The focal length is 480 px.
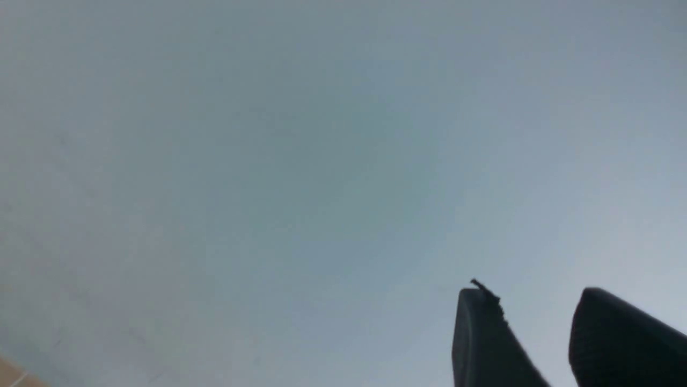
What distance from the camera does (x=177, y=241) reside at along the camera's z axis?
0.488m

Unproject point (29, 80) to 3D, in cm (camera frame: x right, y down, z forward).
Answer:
(-28.4, -10.6, 43.4)

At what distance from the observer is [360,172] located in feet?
1.397

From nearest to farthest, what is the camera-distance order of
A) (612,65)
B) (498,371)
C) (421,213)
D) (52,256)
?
(498,371)
(612,65)
(421,213)
(52,256)

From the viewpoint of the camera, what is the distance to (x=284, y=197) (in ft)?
1.471

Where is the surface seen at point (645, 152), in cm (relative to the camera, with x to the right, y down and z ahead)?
(23.5, -3.7, 38.5)

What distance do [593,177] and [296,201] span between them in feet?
0.837

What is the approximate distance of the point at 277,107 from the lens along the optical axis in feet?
1.347

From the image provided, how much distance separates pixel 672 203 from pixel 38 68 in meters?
0.553

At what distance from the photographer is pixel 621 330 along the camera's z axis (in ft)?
0.330

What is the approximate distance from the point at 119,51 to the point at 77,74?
49 mm

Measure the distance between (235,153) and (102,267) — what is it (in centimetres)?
21.2

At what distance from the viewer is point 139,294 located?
525 mm

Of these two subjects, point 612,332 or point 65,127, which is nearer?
point 612,332

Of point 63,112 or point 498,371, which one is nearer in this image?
point 498,371

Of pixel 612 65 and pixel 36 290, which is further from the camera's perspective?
pixel 36 290

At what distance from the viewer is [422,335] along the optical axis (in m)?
0.497

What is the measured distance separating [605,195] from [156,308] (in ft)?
1.497

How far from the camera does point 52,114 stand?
0.446 m

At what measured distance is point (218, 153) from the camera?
438 mm

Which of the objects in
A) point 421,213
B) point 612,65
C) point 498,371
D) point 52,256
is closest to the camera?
point 498,371

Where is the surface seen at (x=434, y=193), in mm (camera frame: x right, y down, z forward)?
(77, -5, 425)

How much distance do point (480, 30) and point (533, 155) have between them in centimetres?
11.1
